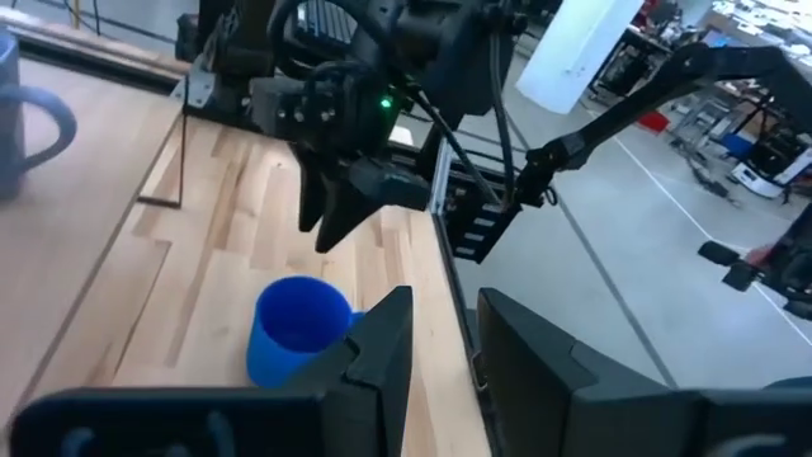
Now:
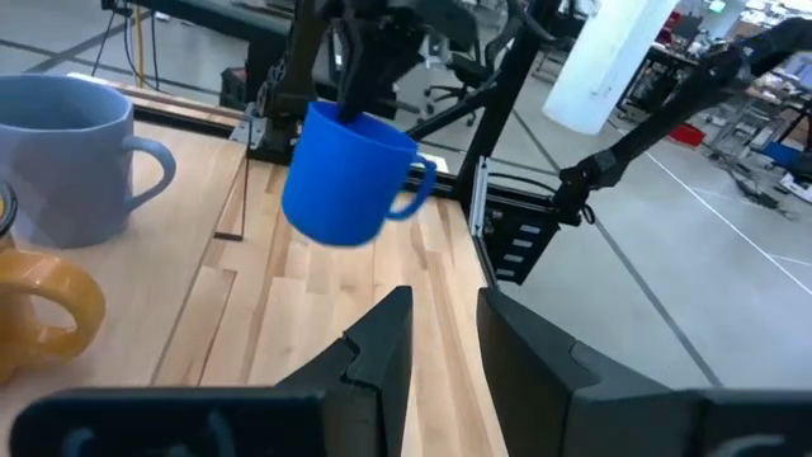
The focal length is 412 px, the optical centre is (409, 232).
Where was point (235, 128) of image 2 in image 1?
[179, 83]
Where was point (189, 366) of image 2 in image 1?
[108, 347]
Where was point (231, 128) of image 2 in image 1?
[175, 82]
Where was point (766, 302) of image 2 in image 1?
[708, 285]
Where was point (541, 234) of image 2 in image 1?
[503, 214]
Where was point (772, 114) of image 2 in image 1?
[731, 106]
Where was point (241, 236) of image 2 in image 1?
[179, 204]
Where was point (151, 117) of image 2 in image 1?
[80, 63]
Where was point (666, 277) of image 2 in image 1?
[621, 258]
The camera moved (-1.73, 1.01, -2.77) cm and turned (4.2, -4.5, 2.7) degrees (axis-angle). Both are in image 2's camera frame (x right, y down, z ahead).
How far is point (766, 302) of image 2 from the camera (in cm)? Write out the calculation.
Same point in image 1: (708, 285)
Lens distortion: small
Without the rotation = (708, 285) rotated by (-4.2, 4.5, -2.7) degrees = (768, 304)
Shift in x = 768 - 766 = 2 px, too small to triangulate
Estimated depth ≈ 276.3 cm
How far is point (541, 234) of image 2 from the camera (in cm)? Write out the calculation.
Same point in image 1: (503, 214)
Lens distortion: small
Without the rotation = (503, 214) rotated by (-4.2, 4.5, -2.7) degrees = (537, 239)
Shift in y = 239 - 234 = 5 px, too small to triangulate
Estimated depth ≈ 89.8 cm
